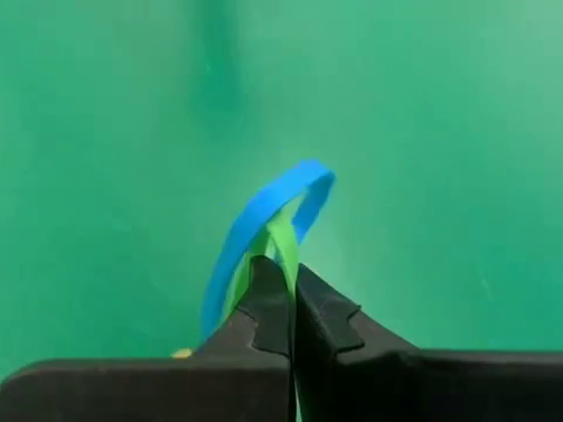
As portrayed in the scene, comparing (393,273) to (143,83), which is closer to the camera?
(393,273)

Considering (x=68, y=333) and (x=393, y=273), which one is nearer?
(x=68, y=333)

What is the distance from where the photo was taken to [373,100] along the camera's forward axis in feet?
0.84

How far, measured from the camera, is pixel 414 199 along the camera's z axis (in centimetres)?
23.2

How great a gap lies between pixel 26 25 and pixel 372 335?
0.30 metres

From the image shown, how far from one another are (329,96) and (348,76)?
2.3 centimetres

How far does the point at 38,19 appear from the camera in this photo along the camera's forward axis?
0.808 ft

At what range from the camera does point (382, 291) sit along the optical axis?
0.21 m

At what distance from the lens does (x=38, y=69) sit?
231mm

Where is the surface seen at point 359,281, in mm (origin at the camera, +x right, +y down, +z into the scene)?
(41, 38, 208)

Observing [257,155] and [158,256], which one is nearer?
[158,256]

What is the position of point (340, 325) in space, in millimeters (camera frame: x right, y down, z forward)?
(11, 21, 70)

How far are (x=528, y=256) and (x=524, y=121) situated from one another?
97mm

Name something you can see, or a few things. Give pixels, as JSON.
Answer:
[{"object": "blue rubber band", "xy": [262, 223]}]

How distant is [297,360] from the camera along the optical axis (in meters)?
0.09

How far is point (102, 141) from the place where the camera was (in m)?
0.22

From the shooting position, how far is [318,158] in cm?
23.4

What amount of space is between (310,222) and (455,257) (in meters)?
0.08
